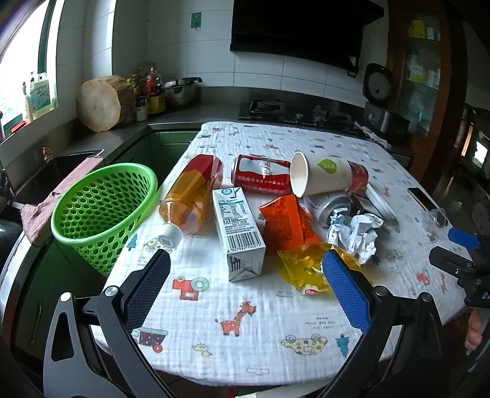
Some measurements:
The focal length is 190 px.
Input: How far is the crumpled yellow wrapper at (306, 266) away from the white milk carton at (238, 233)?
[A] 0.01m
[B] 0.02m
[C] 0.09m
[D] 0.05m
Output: C
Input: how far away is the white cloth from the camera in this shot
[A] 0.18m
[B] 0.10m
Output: A
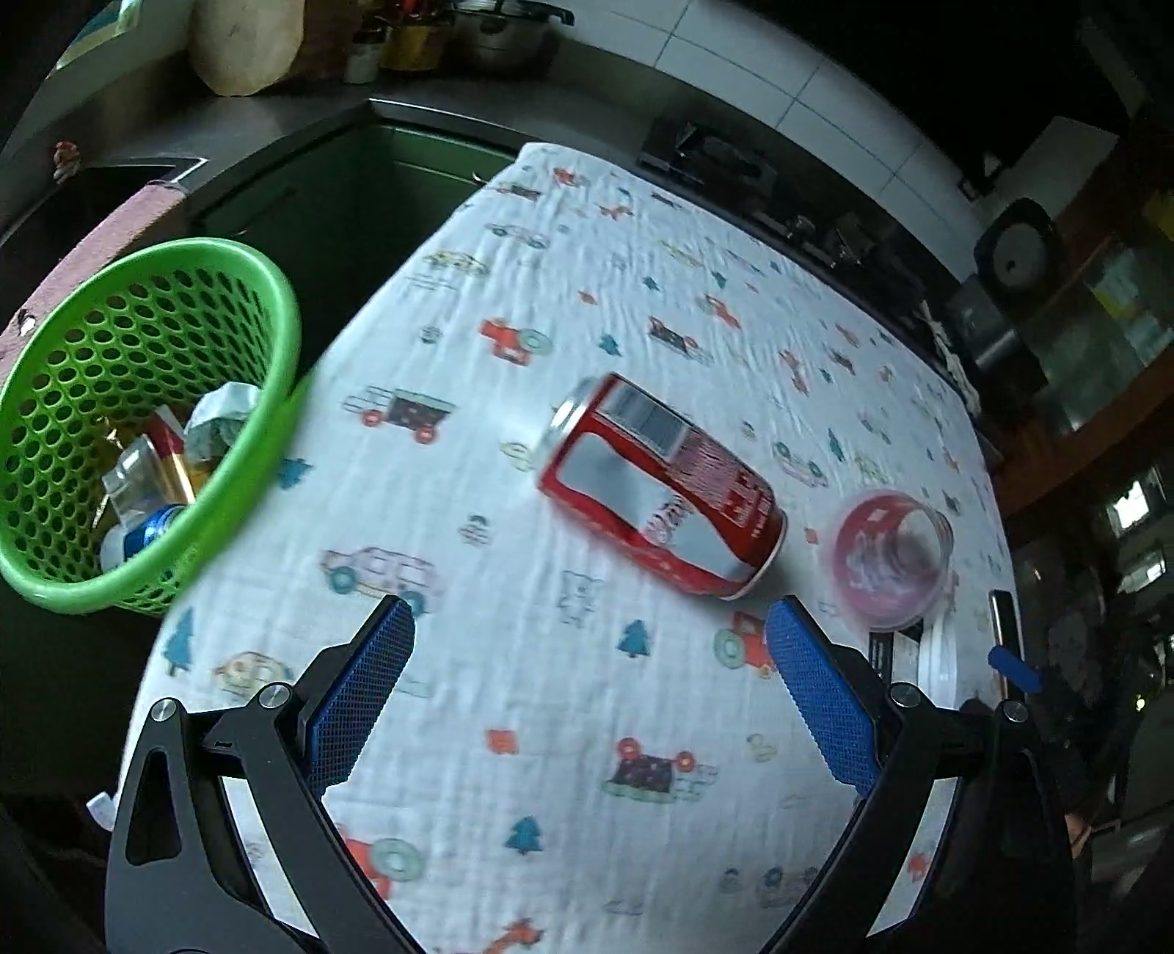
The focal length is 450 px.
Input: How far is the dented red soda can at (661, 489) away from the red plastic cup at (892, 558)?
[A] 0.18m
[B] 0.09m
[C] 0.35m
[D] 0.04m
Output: A
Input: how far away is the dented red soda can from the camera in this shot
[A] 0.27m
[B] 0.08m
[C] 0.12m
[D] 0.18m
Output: D
